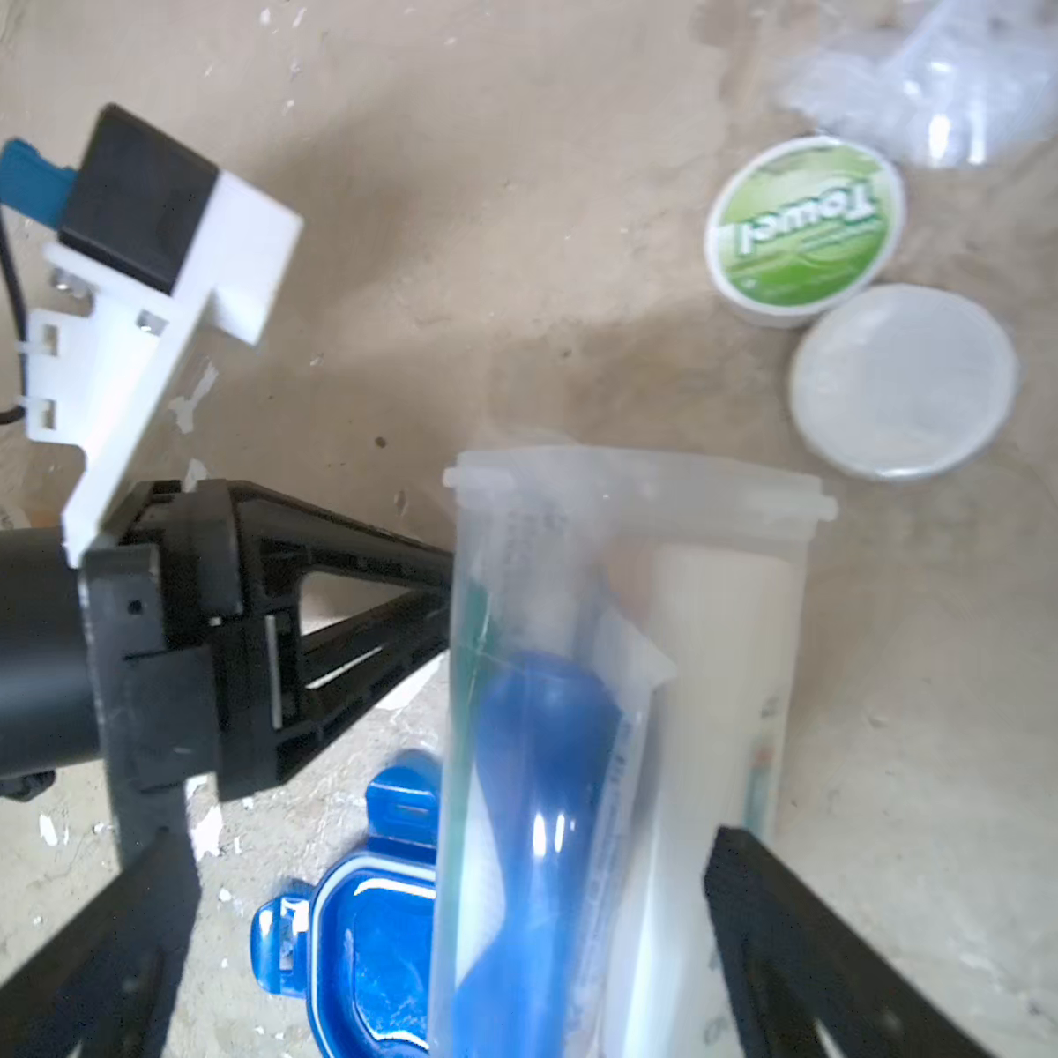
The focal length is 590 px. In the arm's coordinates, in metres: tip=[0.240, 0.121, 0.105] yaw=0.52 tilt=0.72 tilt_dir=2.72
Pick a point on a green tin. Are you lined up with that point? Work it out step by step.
Green tin: pixel (801, 231)
Where the gripper would land, going straight down: (600, 734)
Offset right in the image ≈ 0.059 m
Offset up in the image ≈ 0.132 m
Image right, in the arm's axes = (cos(yaw), sin(yaw)) = (cos(0.52), sin(0.52)) = (0.868, 0.497)
Image up, in the arm's axes = (-sin(yaw), cos(yaw)) = (-0.497, 0.868)
Move = offset right · image right + offset up · image up = 0.059 · (0.868, 0.497) + 0.132 · (-0.497, 0.868) = (-0.014, 0.144) m
Goal = tip + move = (0.240, 0.121) + (-0.014, 0.144) = (0.226, 0.265) m
Length of the move = √((-0.014)² + 0.144²) = 0.145 m
Lined up (within 0.02 m)? 0.145 ≥ 0.02, so no
